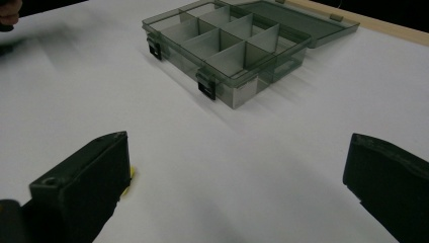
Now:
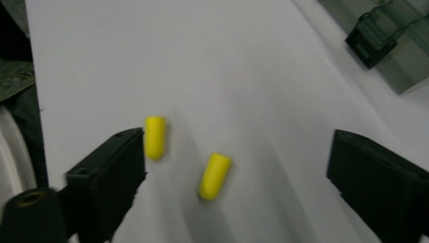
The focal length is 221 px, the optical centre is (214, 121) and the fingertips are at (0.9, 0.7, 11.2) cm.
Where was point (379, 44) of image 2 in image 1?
[207, 85]
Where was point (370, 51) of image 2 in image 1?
[208, 90]
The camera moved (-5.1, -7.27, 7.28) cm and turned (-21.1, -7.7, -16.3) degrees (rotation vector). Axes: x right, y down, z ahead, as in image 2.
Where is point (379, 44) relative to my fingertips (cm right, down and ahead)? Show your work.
Same point in image 1: (207, 85)
Lens distortion: small
Without the rotation = (207, 85) rotated by (21.1, 7.7, 16.3) degrees = (263, -4)
Disparity in x = 263 − 379 = -116 px
Pixels from centre = 263 − 214 = 49 px
Depth = (focal length × move right − pixels from centre × move ahead) ÷ disparity = (221 × (-5.1) − 49 × 7.28) ÷ (-116) = (-1127.1 − 356.72) ÷ (-116) = -1483.82 ÷ (-116) = 12.8 cm
Right of the camera = (x − centre x) × depth ÷ focal length = (379 − 214) × 12.8 ÷ 221 = 9.6 cm
Down from the camera = (y − centre y) × depth ÷ focal length = (44 − 121) × 12.8 ÷ 221 = -4.5 cm
From the fingertips = (right, down, depth) − fingertips = (9.6, -4.5, 12.8) − (0.9, 0.7, 11.2) = (8.7, -5.2, 1.6) cm
Between the fingers? no
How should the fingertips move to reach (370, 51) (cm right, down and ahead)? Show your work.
Same point in image 1: (208, 90)
Lens distortion: small
Without the rotation = (208, 90) rotated by (21.1, 7.7, 16.3) degrees = (262, 3)
Disparity in x = 262 − 370 = -108 px
Pixels from centre = 262 − 214 = 48 px
Depth = (focal length × move right − pixels from centre × move ahead) ÷ disparity = (221 × (-5.1) − 48 × 7.28) ÷ (-108) = (-1127.1 − 349.44) ÷ (-108) = -1476.54 ÷ (-108) = 13.7 cm
Right of the camera = (x − centre x) × depth ÷ focal length = (370 − 214) × 13.7 ÷ 221 = 9.7 cm
Down from the camera = (y − centre y) × depth ÷ focal length = (51 − 121) × 13.7 ÷ 221 = -4.3 cm
From the fingertips = (right, down, depth) − fingertips = (9.7, -4.3, 13.7) − (0.9, 0.7, 11.2) = (8.8, -5.0, 2.5) cm
Between the fingers? no
